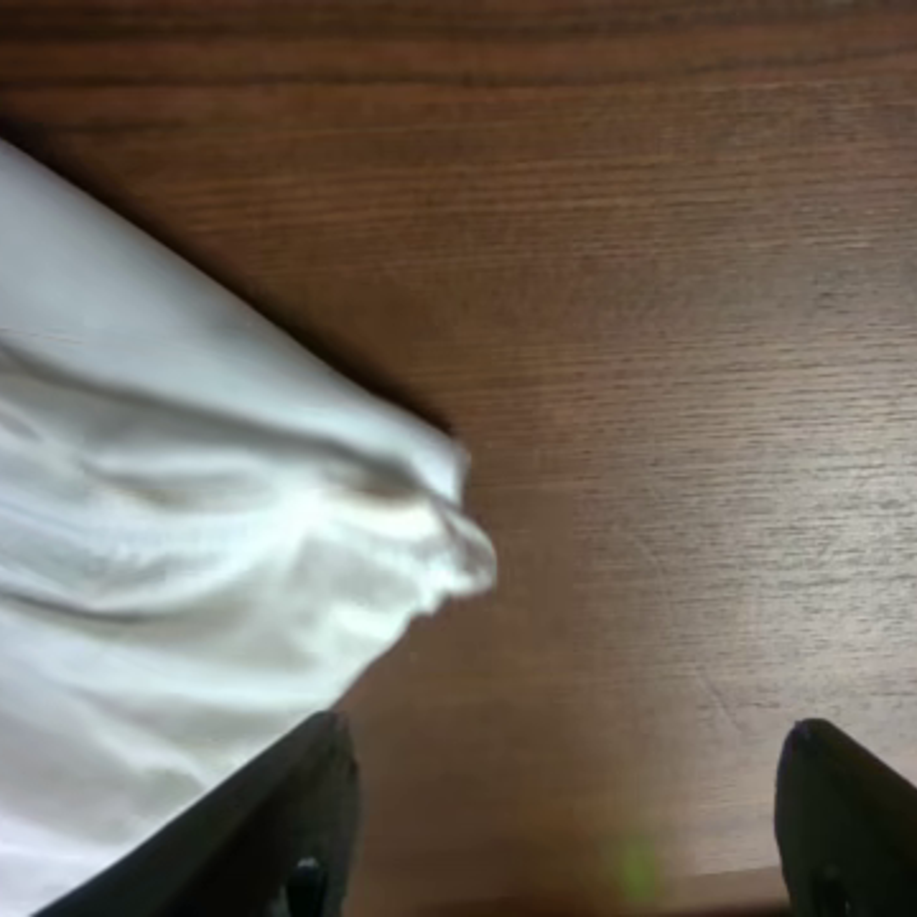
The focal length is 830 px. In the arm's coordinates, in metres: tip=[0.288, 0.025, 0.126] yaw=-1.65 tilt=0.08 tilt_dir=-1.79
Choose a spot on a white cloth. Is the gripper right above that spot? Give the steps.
White cloth: at (192, 533)
Spot straight below the gripper: (525, 370)
Error right in the image ≈ -0.092 m
Error up in the image ≈ -0.043 m
Image right, in the arm's axes = (cos(yaw), sin(yaw)) = (cos(-1.65), sin(-1.65)) = (-0.079, -0.997)
Image up, in the arm's axes = (-sin(yaw), cos(yaw)) = (0.997, -0.079)
Move = error right · image right + error up · image up = -0.092 · (-0.079, -0.997) + (-0.043) · (0.997, -0.079) = (-0.036, 0.095) m
Goal = tip + move = (0.288, 0.025) + (-0.036, 0.095) = (0.252, 0.120) m
Length of the move = √((-0.036)² + 0.095²) = 0.102 m
Lined up (within 0.02 m)? 0.102 ≥ 0.02, so no
